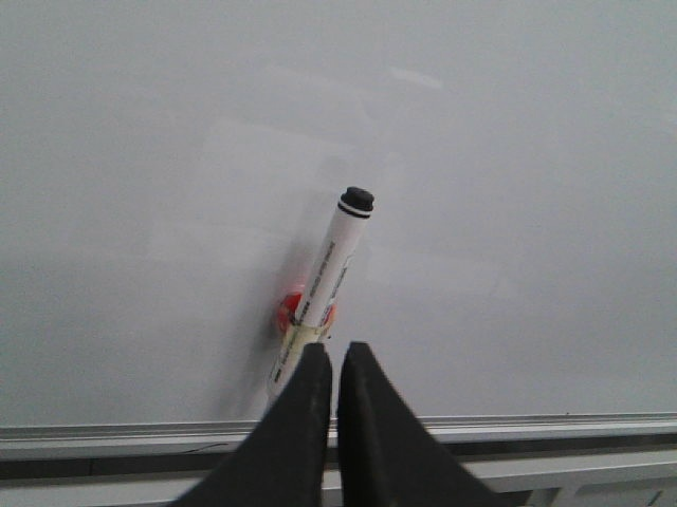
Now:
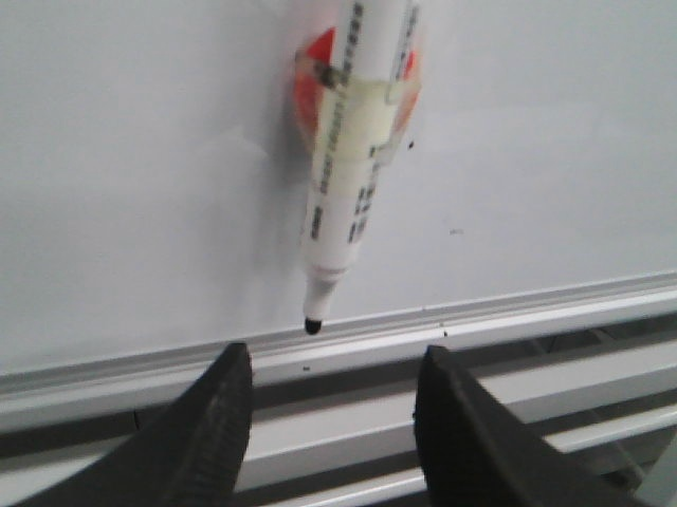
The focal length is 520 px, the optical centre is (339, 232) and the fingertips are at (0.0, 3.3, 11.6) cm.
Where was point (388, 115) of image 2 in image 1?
[316, 336]
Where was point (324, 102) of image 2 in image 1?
[289, 329]
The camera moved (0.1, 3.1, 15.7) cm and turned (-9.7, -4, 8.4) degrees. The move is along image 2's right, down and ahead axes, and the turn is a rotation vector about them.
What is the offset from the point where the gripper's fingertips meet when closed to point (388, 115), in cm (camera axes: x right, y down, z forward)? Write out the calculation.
In image 1: (316, 336)
Lens distortion: small
Without the rotation = (316, 336) rotated by (9.7, 4, -8.4) degrees = (361, 246)
Shift in y = 246 - 115 = 131 px
Pixels from centre = 246 - 232 = 14 px
Depth = (focal length * move down - pixels from centre * move ahead) / shift = (520 * 3.1 - 14 * 15.7) / 131 = (1612 - 219.8) / 131 = 1392.2 / 131 = 10.6 cm
Right of the camera = (x - centre x) * depth / focal length = (388 - 339) * 10.6 / 520 = 1.0 cm
Down from the camera = (y - centre y) * depth / focal length = (115 - 232) * 10.6 / 520 = -2.4 cm
From the fingertips = (right, down, depth) - fingertips = (1.0, -2.4, 10.6) - (0.0, 3.3, 11.6) = (1.0, -5.7, -1.0) cm
Between the fingers? no
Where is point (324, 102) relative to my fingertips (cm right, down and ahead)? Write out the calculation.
In image 1: (289, 329)
Lens distortion: small
Without the rotation = (289, 329) rotated by (9.7, 4, -8.4) degrees = (334, 243)
Shift in y = 243 - 102 = 141 px
Pixels from centre = 243 - 232 = 11 px
Depth = (focal length * move down - pixels from centre * move ahead) / shift = (520 * 3.1 - 11 * 15.7) / 141 = (1612 - 172.7) / 141 = 1439.3 / 141 = 10.2 cm
Right of the camera = (x - centre x) * depth / focal length = (324 - 339) * 10.2 / 520 = -0.3 cm
Down from the camera = (y - centre y) * depth / focal length = (102 - 232) * 10.2 / 520 = -2.5 cm
From the fingertips = (right, down, depth) - fingertips = (-0.3, -2.5, 10.2) - (0.0, 3.3, 11.6) = (-0.3, -5.8, -1.4) cm
Between the fingers? no
